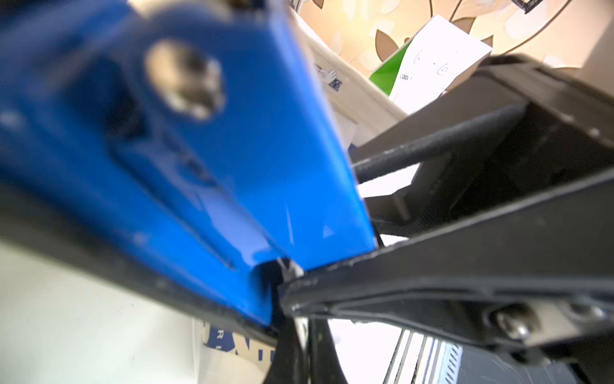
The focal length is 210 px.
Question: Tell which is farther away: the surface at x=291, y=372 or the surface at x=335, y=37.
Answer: the surface at x=335, y=37

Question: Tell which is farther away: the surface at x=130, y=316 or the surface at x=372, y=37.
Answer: the surface at x=372, y=37

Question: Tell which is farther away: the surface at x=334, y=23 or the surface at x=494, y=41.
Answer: the surface at x=334, y=23

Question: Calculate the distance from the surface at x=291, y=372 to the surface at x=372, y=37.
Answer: 0.767 m

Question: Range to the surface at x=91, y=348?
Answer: 0.228 m

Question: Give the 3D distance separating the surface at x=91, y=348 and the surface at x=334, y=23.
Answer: 0.849 m

